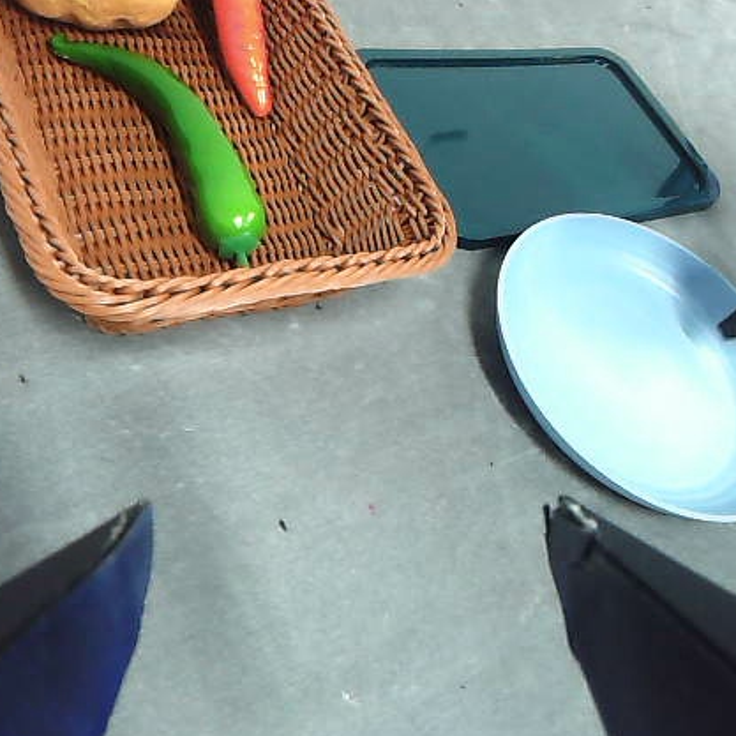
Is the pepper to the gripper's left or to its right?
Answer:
left
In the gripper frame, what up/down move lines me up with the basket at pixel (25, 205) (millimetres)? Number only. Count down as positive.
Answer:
-22
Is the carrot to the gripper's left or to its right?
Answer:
left
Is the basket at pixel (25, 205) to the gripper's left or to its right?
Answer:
left
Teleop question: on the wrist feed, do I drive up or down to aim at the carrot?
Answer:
up
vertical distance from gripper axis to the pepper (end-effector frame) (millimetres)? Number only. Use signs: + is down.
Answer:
-24
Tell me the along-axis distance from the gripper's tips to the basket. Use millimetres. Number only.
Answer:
192
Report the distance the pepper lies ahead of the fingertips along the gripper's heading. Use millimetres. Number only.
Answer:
270
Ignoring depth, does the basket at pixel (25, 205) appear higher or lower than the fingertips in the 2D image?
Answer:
higher
